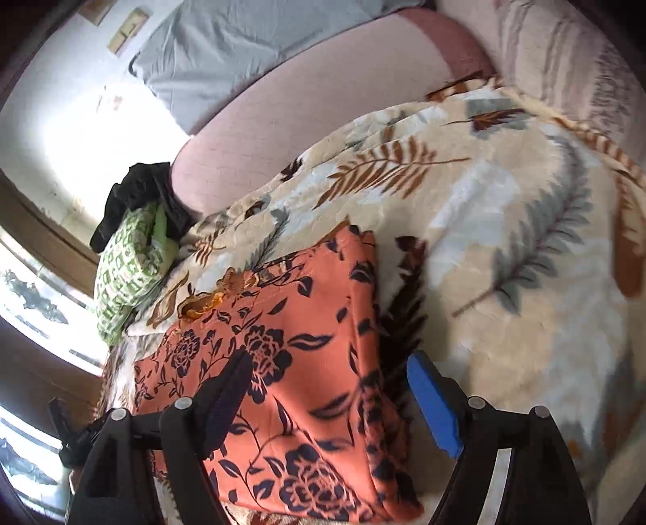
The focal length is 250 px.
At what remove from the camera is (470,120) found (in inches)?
9.35

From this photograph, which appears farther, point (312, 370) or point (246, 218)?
point (246, 218)

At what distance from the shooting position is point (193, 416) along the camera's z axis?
6.6 cm

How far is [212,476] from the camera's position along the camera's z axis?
172mm

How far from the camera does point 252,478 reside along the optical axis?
0.509 ft

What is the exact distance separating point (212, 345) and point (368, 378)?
20.6cm

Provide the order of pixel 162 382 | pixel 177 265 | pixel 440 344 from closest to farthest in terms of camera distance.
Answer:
pixel 440 344 → pixel 162 382 → pixel 177 265

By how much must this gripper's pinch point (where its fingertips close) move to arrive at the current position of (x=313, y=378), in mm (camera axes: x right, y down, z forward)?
(-11, 30, 39)

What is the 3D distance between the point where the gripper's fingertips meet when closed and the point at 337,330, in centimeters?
5.0

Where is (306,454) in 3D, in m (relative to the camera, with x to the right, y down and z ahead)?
(-0.015, 0.121, 0.148)

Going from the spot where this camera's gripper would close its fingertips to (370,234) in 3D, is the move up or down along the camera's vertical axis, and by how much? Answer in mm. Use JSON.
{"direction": "up", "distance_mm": 83}

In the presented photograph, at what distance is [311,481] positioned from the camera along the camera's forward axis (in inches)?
5.30

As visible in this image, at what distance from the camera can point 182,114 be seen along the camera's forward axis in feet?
1.366

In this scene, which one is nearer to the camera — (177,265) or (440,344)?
(440,344)

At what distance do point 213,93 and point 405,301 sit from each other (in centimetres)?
57.5

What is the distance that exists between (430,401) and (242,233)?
0.391 m

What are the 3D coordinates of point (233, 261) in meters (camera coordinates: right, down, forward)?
(-0.151, -0.037, 0.379)

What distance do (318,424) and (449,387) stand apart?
9.9 cm

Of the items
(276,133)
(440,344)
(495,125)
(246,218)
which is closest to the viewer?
(440,344)

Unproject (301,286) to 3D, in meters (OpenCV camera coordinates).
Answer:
(-0.024, 0.002, 0.229)

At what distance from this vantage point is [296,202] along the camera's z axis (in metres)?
0.356

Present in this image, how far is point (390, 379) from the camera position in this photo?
17.2 centimetres

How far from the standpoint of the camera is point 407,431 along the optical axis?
14.2 cm

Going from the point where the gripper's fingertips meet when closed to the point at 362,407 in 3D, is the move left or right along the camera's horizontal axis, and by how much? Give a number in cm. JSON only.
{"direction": "right", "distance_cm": 2.0}

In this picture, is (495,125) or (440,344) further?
(495,125)

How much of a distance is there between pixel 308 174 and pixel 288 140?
0.088 m

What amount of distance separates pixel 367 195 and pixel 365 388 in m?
0.217
